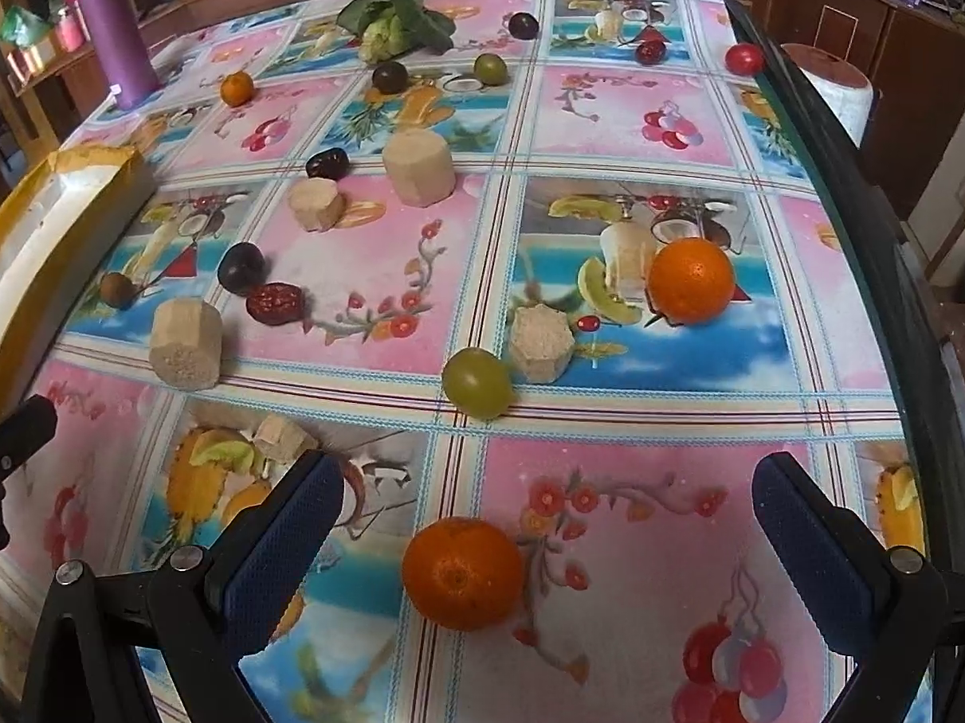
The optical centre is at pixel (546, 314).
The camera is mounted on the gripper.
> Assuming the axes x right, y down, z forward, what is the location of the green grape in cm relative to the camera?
(-2.3, 2.4, 16.6)
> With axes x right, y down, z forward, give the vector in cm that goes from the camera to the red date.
(-11.9, -0.4, 19.4)
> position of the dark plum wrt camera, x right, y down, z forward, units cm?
(-14.6, -2.2, 20.3)
